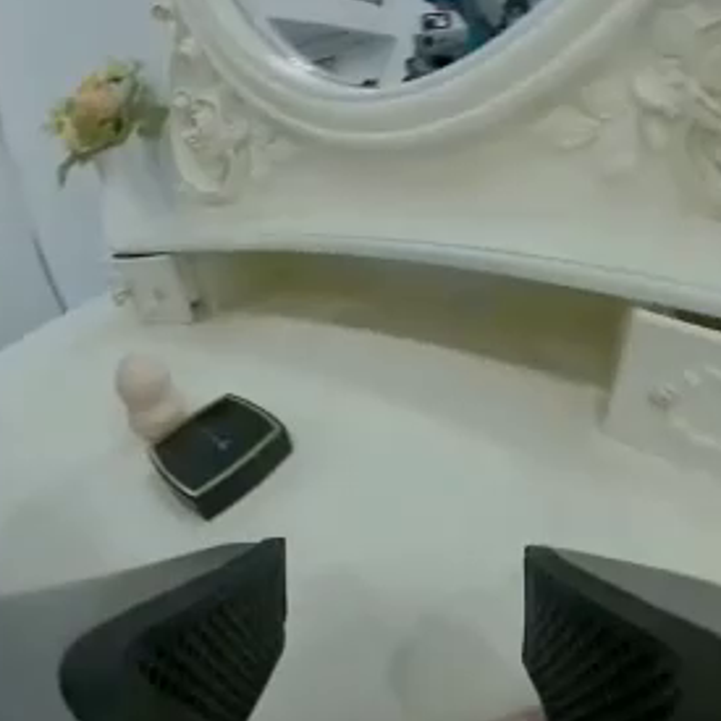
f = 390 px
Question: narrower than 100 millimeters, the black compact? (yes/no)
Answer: yes

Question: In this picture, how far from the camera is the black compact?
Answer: 198 millimeters

